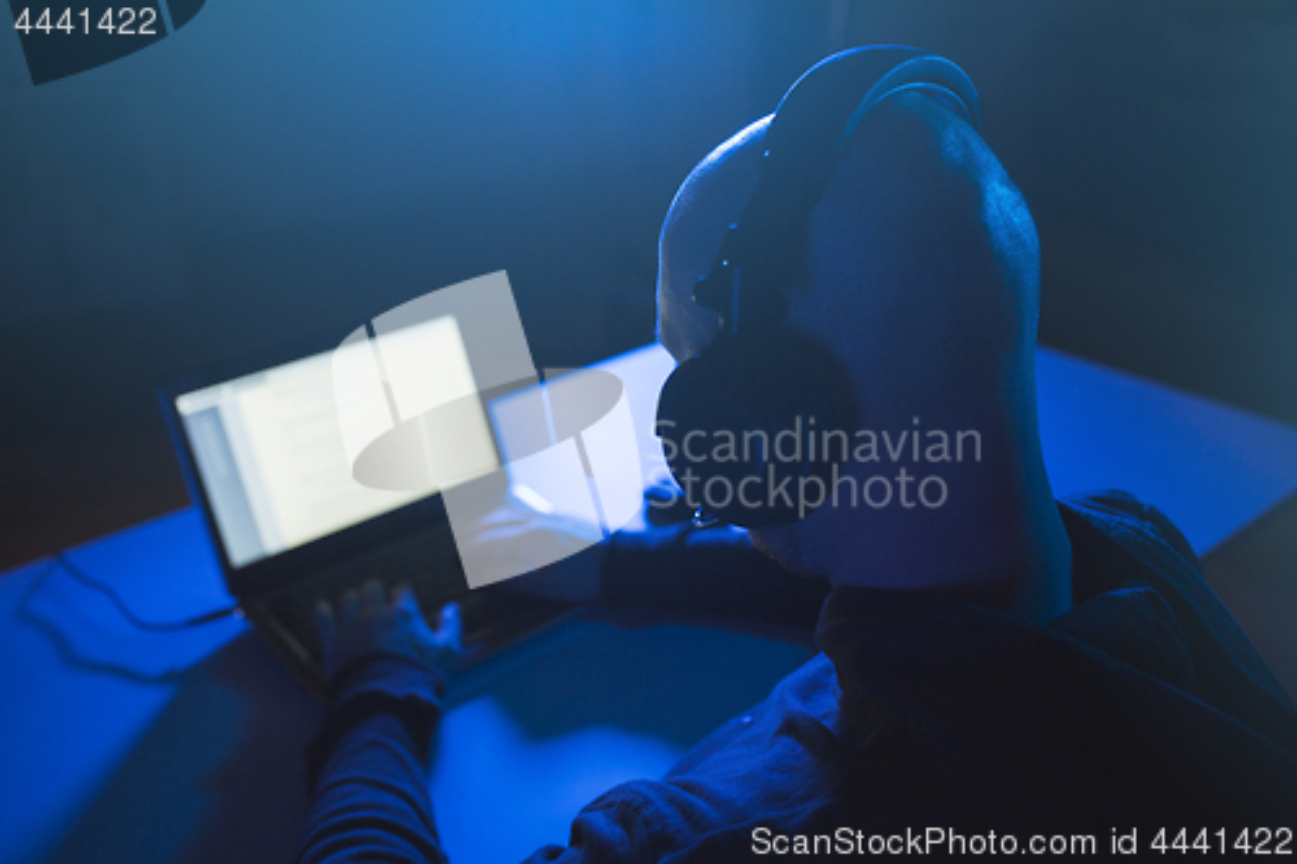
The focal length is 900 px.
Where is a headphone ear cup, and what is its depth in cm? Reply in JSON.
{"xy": [753, 426], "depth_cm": 41.7}
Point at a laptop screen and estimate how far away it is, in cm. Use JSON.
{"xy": [284, 457], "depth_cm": 75.7}
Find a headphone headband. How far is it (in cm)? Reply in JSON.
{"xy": [756, 302], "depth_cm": 40.4}
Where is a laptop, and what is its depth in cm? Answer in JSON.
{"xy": [322, 512], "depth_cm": 77.8}
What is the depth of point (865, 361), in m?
0.402
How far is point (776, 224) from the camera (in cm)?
39.4
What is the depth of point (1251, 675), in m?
0.464
